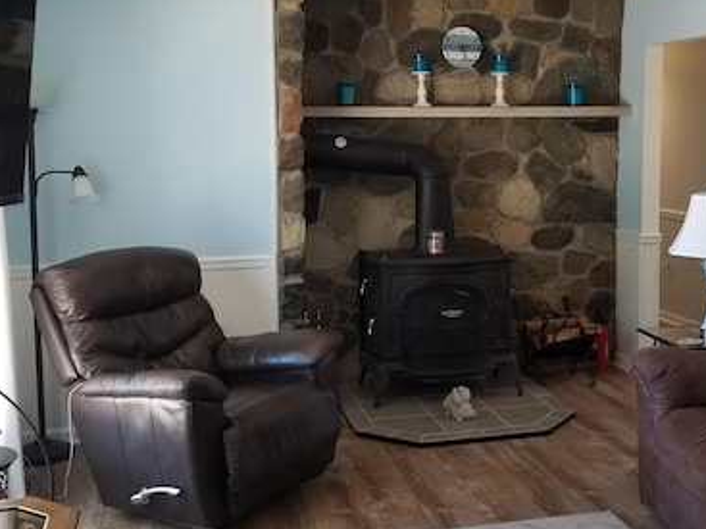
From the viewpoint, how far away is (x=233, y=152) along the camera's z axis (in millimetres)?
4595

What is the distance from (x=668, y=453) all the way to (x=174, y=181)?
2.62 m

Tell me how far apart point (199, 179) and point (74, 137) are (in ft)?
1.93

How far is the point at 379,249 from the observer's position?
5.31 metres

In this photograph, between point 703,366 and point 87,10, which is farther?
point 87,10

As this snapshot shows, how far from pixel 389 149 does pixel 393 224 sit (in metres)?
0.49

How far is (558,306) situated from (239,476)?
2.88 m

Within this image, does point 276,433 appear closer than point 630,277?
Yes

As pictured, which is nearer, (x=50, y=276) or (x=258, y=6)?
(x=50, y=276)

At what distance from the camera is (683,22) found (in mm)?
4725

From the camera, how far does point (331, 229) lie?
5251 millimetres

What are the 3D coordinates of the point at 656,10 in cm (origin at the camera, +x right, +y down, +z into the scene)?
(169, -142, 500)

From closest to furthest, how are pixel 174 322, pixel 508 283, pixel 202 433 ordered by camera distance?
pixel 202 433 < pixel 174 322 < pixel 508 283

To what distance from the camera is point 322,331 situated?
4061 mm

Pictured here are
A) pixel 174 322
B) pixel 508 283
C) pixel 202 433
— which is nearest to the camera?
pixel 202 433

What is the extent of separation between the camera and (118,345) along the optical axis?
371 centimetres

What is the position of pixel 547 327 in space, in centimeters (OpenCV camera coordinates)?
(112, 37, 530)

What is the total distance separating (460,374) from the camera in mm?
4912

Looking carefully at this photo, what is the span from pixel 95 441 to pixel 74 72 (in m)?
1.79

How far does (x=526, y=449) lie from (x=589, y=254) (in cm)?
178

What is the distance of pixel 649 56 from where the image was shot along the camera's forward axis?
5.18 metres

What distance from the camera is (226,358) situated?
13.1 ft

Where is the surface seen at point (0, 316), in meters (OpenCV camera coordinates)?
(-1.32, 0.19, 3.70)
